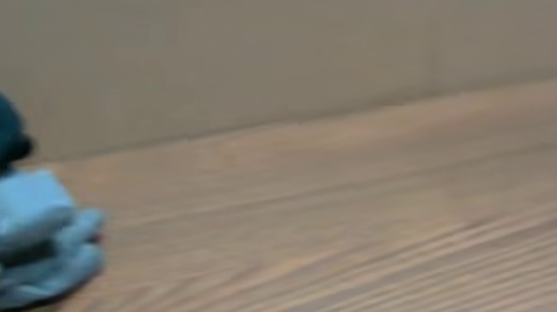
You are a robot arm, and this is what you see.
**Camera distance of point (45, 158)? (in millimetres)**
594 millimetres

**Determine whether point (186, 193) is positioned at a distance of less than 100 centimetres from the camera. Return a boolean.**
True

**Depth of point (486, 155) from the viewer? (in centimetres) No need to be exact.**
55 centimetres

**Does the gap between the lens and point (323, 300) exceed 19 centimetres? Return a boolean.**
True

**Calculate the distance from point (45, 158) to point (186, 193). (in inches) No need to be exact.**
7 inches

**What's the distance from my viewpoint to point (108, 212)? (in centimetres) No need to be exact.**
49 centimetres

